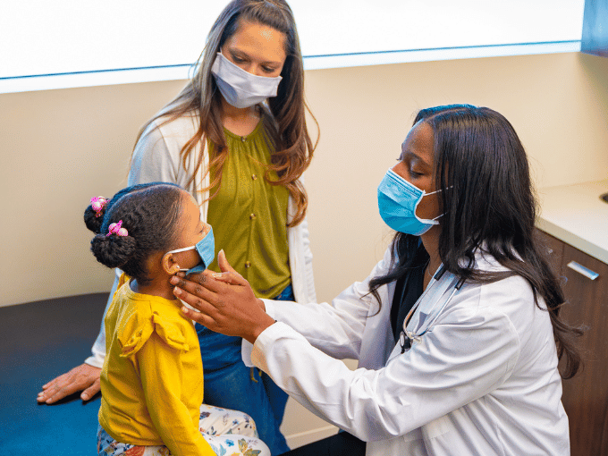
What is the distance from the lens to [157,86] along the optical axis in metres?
2.26

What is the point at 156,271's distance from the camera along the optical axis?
139 centimetres

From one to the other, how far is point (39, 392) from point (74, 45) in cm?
110

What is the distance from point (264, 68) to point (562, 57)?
4.74ft

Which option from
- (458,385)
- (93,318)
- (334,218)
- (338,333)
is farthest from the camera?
(334,218)

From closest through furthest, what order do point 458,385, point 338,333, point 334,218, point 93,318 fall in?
point 458,385 < point 338,333 < point 93,318 < point 334,218

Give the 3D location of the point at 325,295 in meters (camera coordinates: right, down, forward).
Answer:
(0.08, 0.26, 2.72)

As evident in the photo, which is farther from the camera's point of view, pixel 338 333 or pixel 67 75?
pixel 67 75

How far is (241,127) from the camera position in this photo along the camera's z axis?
1.88 meters

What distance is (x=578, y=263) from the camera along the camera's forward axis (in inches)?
92.8

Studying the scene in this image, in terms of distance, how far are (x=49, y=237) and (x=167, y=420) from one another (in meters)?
1.14

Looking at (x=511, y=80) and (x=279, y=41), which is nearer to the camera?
(x=279, y=41)

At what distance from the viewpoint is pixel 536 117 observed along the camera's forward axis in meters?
2.73

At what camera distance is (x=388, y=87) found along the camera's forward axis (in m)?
2.52

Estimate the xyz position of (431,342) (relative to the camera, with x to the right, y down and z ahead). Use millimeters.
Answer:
(238, 214, 1315)

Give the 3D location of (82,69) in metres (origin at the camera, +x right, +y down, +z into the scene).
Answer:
(-0.72, -0.52, 2.31)

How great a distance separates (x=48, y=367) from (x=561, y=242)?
5.55 ft

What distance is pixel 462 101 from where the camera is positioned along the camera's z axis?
2.65 metres

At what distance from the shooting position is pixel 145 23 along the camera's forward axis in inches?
92.5

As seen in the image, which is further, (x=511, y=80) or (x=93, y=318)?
(x=511, y=80)

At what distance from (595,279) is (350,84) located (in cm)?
105

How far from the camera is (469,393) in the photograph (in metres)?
1.30

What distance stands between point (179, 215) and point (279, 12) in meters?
0.66
